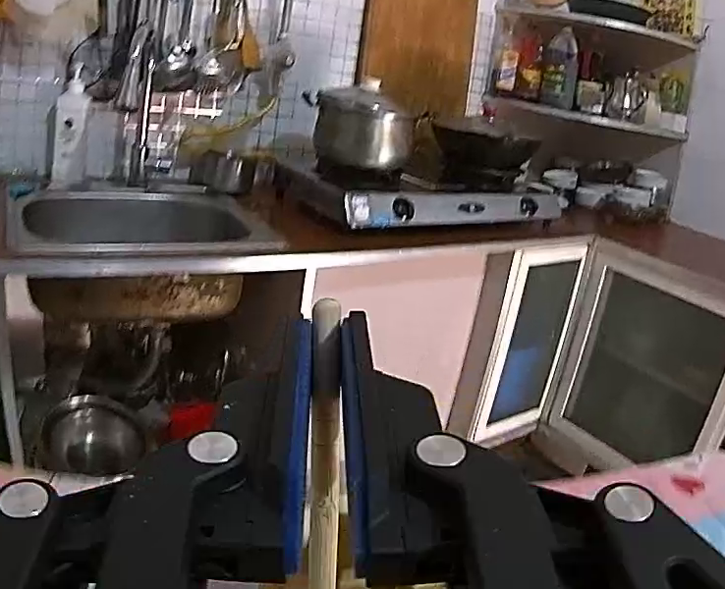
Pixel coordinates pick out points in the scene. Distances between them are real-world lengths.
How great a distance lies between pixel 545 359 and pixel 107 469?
1226mm

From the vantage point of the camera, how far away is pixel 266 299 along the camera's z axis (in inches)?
48.52

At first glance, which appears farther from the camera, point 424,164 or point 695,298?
point 424,164

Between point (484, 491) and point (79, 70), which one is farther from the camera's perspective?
point (79, 70)

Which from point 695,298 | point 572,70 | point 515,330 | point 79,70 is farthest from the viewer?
point 572,70

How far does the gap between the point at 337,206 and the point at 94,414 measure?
2.276 feet

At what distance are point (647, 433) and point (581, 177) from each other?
0.99 metres

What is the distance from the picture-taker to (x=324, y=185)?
4.287 feet

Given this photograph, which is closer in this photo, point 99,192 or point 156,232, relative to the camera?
point 156,232

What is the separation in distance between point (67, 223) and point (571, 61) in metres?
1.64

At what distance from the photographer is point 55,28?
1108mm

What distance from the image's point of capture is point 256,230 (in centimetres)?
120.2

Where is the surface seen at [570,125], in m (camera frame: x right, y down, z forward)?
(0.800, -0.618, 2.155)

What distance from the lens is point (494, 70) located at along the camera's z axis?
1941 millimetres

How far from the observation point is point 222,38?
1.37m

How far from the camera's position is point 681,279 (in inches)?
56.00

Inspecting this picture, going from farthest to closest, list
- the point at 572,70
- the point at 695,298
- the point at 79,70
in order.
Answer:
the point at 572,70 > the point at 695,298 > the point at 79,70

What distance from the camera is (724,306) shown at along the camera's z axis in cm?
132.2

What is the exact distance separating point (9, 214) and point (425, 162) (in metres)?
1.10

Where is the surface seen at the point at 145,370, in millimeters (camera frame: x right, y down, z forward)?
(-505, 193, 1370)

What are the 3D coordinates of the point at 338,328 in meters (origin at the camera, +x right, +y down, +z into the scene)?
(-0.005, 0.007, 0.125)

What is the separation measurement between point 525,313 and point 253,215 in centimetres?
77.1

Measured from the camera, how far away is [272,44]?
1452mm
